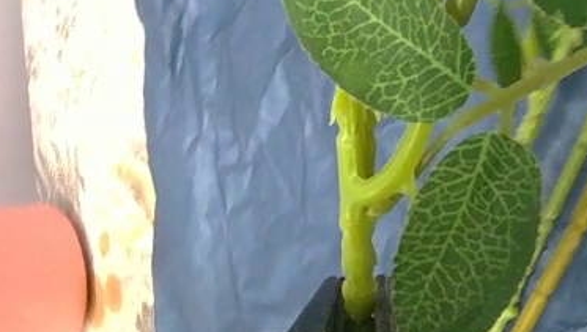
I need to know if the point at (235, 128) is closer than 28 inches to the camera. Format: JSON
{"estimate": true}

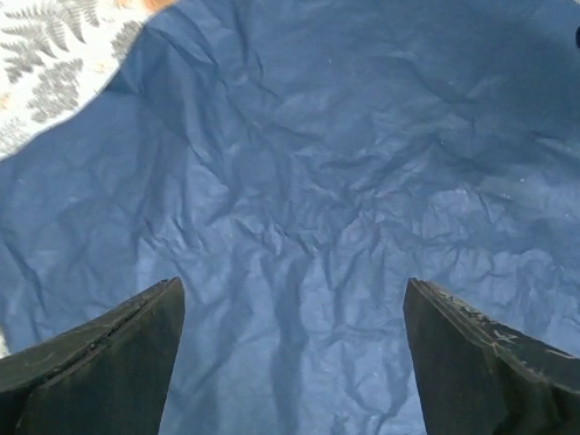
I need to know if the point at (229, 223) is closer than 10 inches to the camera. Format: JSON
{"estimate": false}

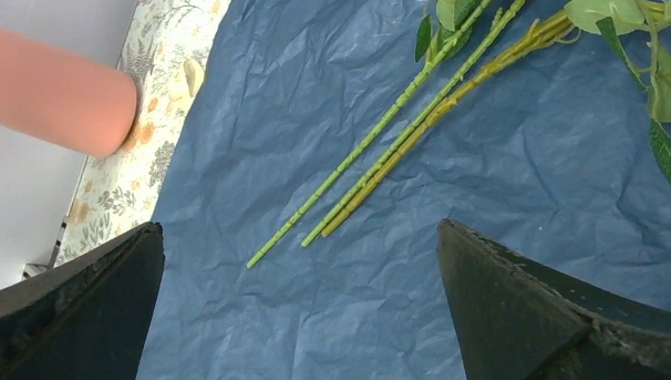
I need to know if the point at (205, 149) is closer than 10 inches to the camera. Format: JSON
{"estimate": false}

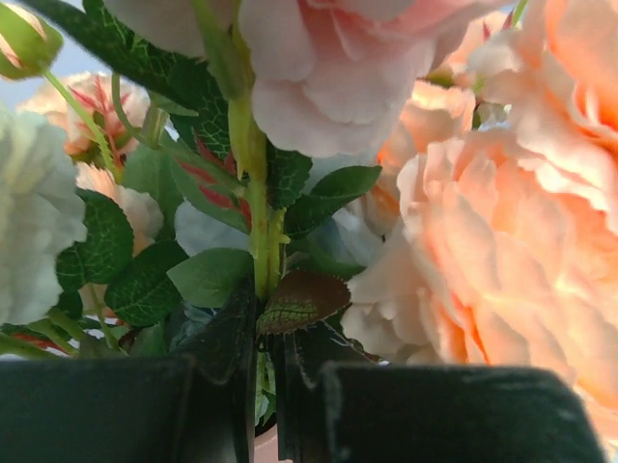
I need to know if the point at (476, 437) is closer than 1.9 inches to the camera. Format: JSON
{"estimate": true}

